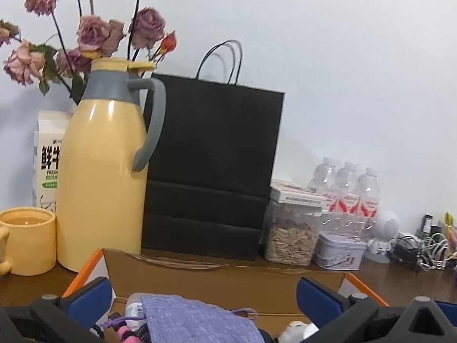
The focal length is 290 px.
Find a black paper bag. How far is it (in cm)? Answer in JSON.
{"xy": [213, 166], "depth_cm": 52.9}
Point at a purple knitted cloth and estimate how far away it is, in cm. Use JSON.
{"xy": [203, 331], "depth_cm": 21.9}
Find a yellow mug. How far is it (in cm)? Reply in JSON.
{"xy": [23, 240], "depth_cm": 33.7}
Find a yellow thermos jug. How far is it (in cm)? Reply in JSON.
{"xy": [102, 185], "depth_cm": 37.5}
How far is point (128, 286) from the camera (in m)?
0.340
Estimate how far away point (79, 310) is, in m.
0.105
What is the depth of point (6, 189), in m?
0.614
